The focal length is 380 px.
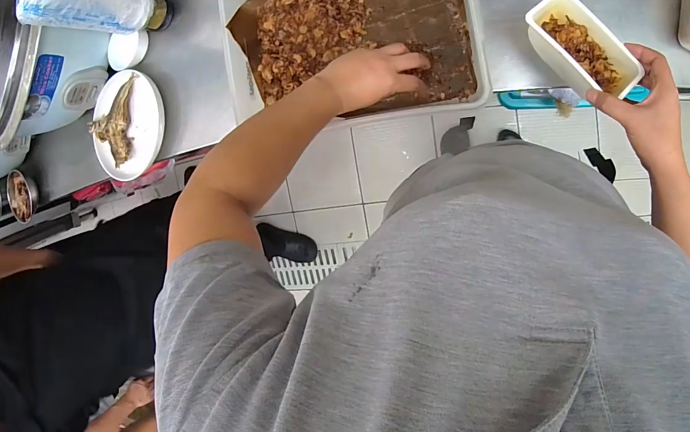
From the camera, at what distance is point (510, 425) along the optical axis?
0.432ft

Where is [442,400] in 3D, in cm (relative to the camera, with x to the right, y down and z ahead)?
(4.3, 8.4, 15.5)

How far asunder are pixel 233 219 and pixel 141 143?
0.52 m

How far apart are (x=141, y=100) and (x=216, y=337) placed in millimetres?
695

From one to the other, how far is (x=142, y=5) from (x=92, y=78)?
8.65 inches

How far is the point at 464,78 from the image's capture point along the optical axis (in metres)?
0.52

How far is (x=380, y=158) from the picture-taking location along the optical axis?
4.603 feet

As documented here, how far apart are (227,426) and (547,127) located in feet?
4.36

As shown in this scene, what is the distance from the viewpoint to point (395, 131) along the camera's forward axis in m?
1.34

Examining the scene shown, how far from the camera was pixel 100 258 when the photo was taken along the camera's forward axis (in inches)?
31.96

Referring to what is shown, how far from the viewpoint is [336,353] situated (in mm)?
189

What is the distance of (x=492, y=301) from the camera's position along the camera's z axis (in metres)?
0.18

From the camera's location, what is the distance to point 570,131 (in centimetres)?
112.4

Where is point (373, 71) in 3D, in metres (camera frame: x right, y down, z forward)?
(0.032, -0.180, 0.450)

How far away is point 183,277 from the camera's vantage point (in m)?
0.25

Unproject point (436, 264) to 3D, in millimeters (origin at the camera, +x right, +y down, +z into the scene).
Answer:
(50, 27, 204)
